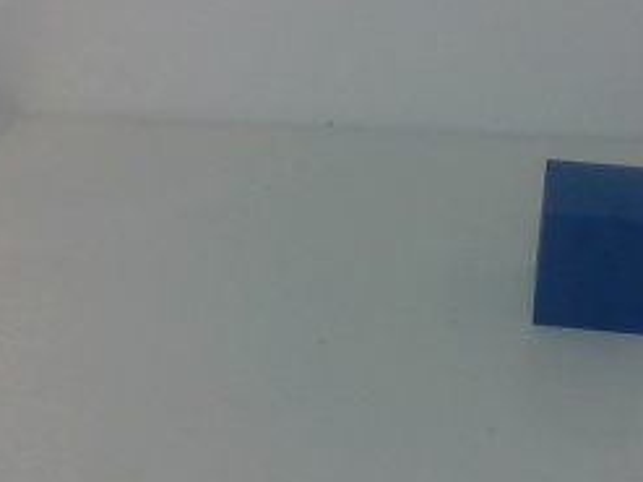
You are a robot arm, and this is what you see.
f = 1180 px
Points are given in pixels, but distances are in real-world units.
The distance of point [529, 71] from point [115, 381] is about 12 inches.
Measured from the camera, the farther of point [441, 76] and point [193, 467] is point [441, 76].
Measured from the camera, point [449, 149] is 25 inches away.
